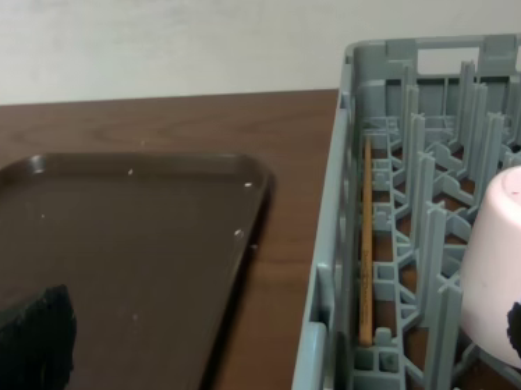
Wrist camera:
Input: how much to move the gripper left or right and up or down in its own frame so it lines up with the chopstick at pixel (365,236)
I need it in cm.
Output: 5.6 cm to the right, 12.0 cm down
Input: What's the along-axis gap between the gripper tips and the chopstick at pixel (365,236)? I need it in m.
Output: Around 0.207 m
